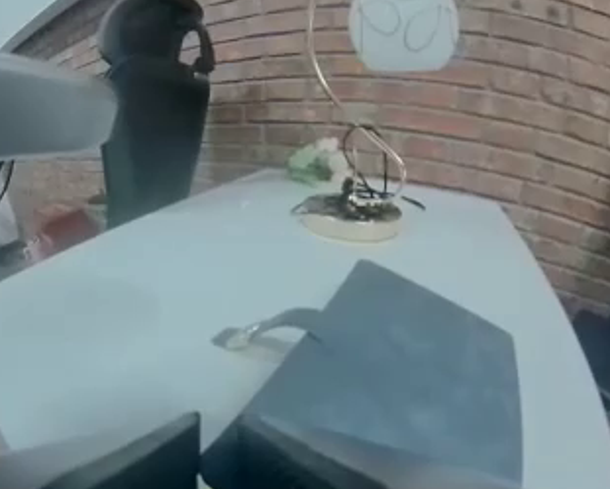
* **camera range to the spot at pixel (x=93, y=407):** 14 centimeters
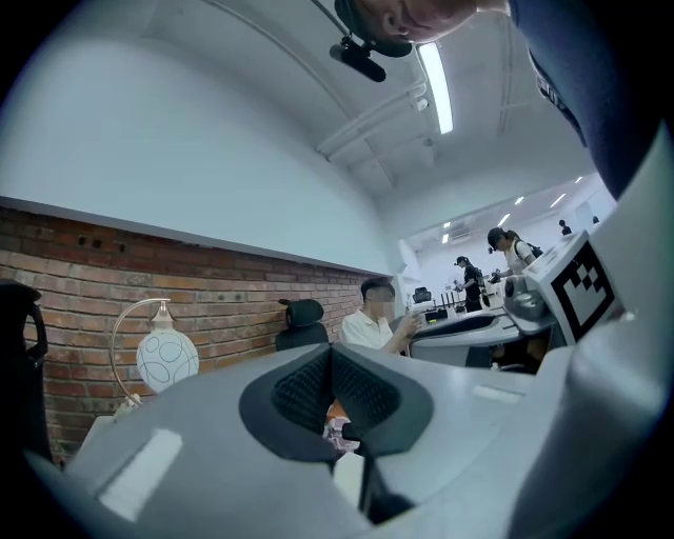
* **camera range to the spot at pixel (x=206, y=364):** 49 centimeters
